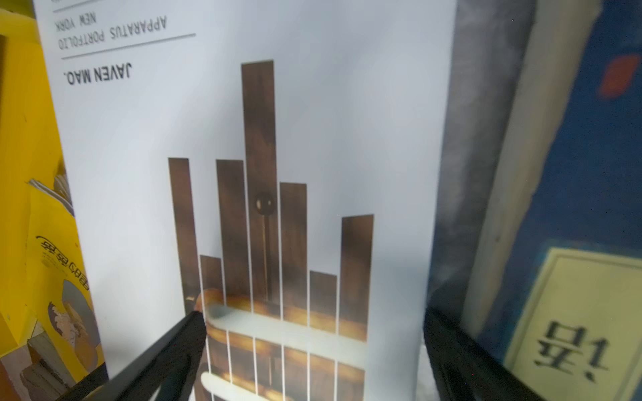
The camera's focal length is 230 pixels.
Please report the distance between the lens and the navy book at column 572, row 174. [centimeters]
6.3 cm.

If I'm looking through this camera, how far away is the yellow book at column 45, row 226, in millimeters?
182 mm.

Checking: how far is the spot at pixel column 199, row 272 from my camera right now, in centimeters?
9.9 cm.

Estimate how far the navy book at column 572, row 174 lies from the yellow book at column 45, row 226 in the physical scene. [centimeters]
31.4 cm.

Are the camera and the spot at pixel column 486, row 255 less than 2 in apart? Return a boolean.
False

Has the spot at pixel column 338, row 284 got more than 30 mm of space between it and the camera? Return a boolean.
True

